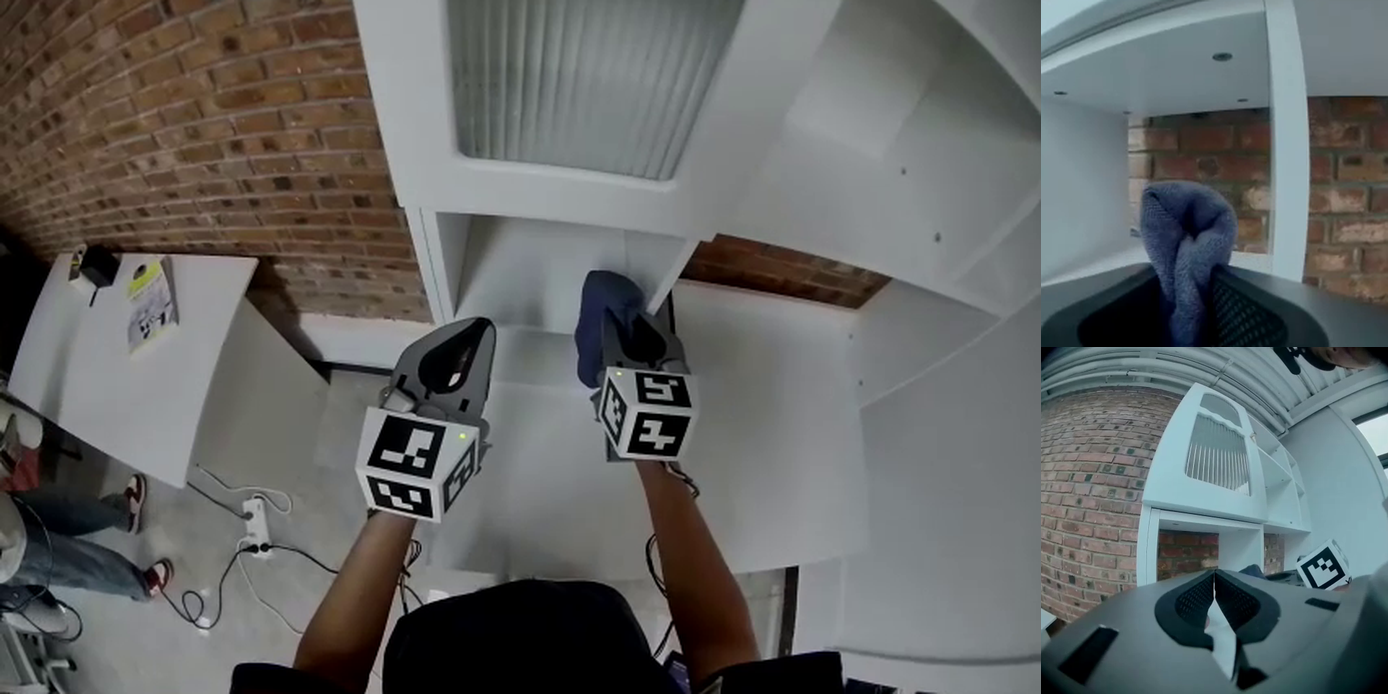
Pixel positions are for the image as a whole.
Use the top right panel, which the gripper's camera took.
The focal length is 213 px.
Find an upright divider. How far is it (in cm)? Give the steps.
Position in the image: (1288, 144)
Edge pixels: (1270, 132), (1307, 132)
Size in the image = 1307 − 1270 = 37 px
True size ≈ 1.7 cm
Distance = focal length × true size ÷ size in the image = 213 × 1.7 ÷ 37 = 9.8 cm
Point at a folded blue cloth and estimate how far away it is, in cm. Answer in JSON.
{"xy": [1189, 254], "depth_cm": 9.6}
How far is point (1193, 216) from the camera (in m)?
0.107
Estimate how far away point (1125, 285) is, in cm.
8.2
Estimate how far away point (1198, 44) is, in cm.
13.4
